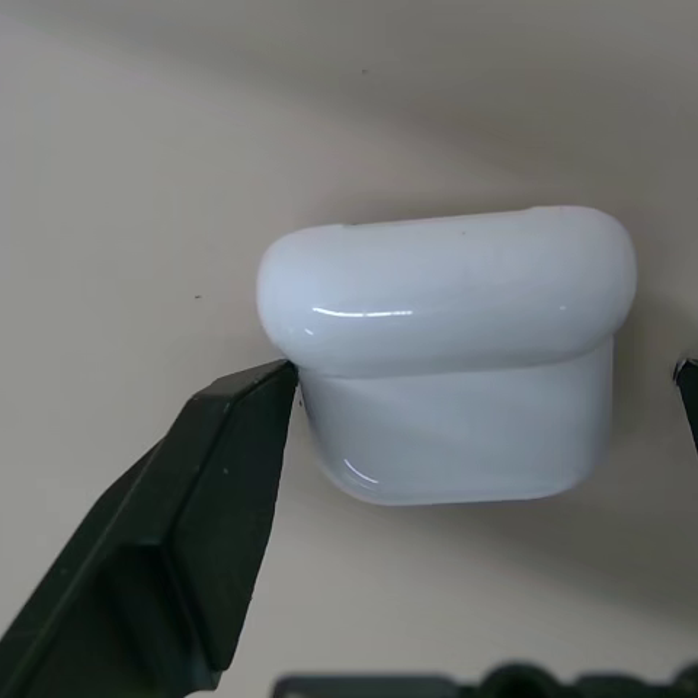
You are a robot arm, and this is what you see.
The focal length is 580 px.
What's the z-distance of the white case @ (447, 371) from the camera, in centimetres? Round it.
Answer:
8 cm.
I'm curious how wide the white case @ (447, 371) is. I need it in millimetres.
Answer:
47 mm.
